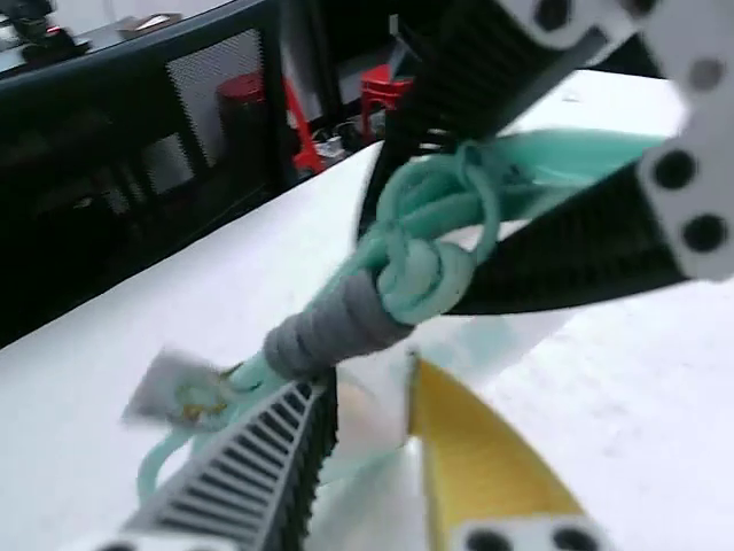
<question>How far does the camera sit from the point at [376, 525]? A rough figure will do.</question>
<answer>Roughly 10 in.</answer>
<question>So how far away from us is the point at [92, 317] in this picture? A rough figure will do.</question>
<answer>Roughly 17 in.</answer>
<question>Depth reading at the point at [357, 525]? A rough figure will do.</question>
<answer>Roughly 10 in.</answer>
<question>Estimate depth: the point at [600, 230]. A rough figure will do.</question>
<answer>Roughly 3 in.</answer>
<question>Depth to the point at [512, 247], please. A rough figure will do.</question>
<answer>Roughly 4 in.</answer>
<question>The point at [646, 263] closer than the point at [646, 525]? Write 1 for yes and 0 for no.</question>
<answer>1</answer>
